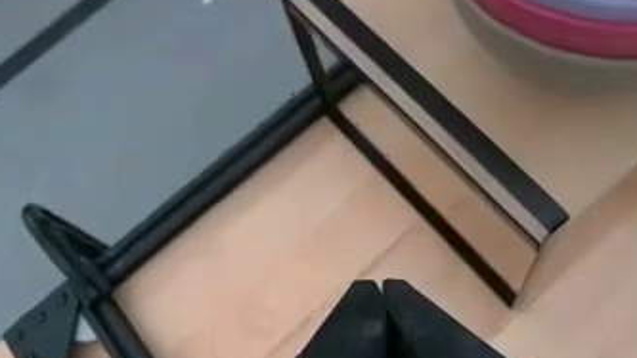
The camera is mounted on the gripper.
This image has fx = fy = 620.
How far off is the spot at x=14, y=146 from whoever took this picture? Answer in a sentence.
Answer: From the lens, the spot at x=14, y=146 is about 5.2 feet away.
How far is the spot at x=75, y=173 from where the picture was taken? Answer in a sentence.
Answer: Relative to the camera, the spot at x=75, y=173 sits at a depth of 5.0 feet.
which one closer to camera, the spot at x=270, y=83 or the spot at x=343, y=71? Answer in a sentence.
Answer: In this photo, of the spot at x=270, y=83 and the spot at x=343, y=71, the one closer to the camera is the spot at x=343, y=71.
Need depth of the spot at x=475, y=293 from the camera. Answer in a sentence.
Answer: Relative to the camera, the spot at x=475, y=293 sits at a depth of 1.4 feet.
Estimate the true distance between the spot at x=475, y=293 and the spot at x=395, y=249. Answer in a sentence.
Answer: The 3D distance between the spot at x=475, y=293 and the spot at x=395, y=249 comes to 0.2 feet.
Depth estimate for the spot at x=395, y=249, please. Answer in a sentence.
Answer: As far as I can tell, the spot at x=395, y=249 is 1.4 feet from the camera.
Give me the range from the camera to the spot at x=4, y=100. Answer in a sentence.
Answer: The spot at x=4, y=100 appears at a camera distance of 5.4 feet.
